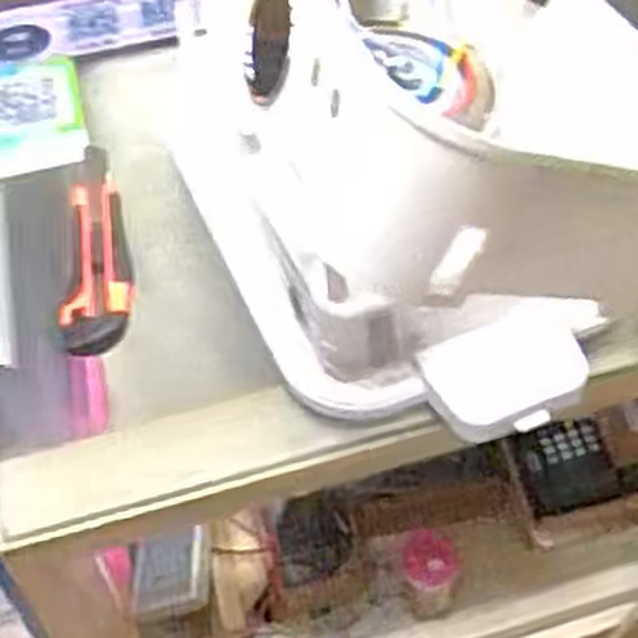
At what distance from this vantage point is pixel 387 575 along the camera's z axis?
867 millimetres

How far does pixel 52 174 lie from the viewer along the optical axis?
70.6 centimetres

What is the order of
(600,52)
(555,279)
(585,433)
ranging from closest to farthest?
(555,279) < (600,52) < (585,433)

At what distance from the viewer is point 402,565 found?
2.850ft

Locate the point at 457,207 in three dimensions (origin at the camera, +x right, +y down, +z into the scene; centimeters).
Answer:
(6.3, -5.0, 45.3)

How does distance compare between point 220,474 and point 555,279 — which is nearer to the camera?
point 555,279

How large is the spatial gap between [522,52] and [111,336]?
34.4cm

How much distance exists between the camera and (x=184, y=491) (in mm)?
551

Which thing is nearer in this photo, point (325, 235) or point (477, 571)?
point (325, 235)

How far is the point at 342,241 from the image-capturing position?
504 mm

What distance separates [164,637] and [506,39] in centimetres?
53.5

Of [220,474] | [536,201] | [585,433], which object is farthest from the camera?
[585,433]

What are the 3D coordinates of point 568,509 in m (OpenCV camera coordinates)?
(0.194, 0.148, 0.791)

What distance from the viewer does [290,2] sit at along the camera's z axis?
0.517m

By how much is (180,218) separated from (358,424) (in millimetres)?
284

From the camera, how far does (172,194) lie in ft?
2.522

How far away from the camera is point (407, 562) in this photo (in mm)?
869

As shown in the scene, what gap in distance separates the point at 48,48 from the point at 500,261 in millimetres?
502

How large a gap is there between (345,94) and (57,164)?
1.021 feet

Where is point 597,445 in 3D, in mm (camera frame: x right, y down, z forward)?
(215, 98, 781)

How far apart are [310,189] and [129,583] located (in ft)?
1.458

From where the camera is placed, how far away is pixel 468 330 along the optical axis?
563 mm
